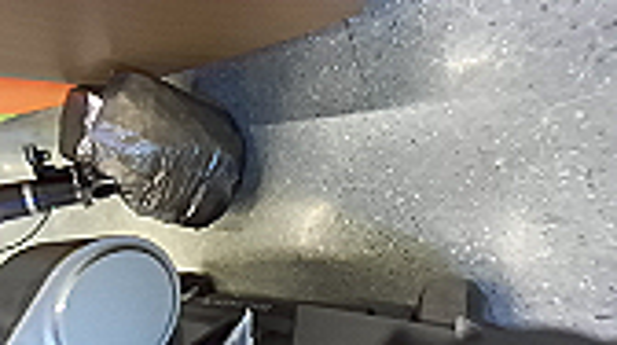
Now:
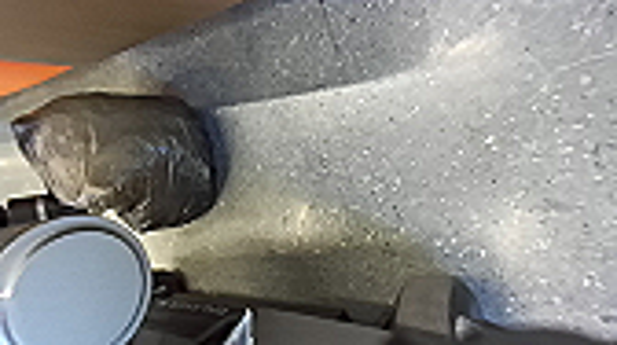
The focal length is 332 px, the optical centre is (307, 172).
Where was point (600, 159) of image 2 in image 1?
[593, 181]
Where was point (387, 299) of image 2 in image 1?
[406, 300]
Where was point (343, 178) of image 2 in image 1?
[367, 192]
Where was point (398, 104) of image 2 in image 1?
[419, 129]
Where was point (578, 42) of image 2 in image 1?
[574, 83]
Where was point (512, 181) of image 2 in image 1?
[518, 198]
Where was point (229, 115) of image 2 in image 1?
[262, 133]
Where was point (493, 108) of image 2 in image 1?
[502, 135]
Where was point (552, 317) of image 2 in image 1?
[553, 316]
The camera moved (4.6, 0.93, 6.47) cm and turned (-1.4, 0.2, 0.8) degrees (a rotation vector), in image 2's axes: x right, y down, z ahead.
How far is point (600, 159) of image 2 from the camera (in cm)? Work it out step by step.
Match in image 1: (593, 181)
Lens distortion: small
Without the rotation = (593, 181) rotated by (1.4, -0.2, -0.8) degrees = (591, 169)
Parallax in y = 169 - 159 = 10 px
Pixels from centre = 169 - 172 = -3 px
Depth = (focal length * move down - pixels from centre * move ahead) / parallax = (332 * 0.93 - (-3) * 6.47) / 10 = (308.76 - (-19.41)) / 10 = 328.17 / 10 = 32.8 cm
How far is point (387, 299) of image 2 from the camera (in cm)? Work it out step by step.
Match in image 1: (406, 300)
Lens distortion: small
Without the rotation = (406, 300) rotated by (1.4, -0.2, -0.8) degrees = (406, 289)
Parallax in x = 406 - 387 = 19 px
Pixels from centre = 406 - 307 = 99 px
Depth = (focal length * move right - pixels from centre * move ahead) / parallax = (332 * 4.6 - 99 * 6.47) / 19 = (1527.2 - 640.53) / 19 = 886.67 / 19 = 46.7 cm
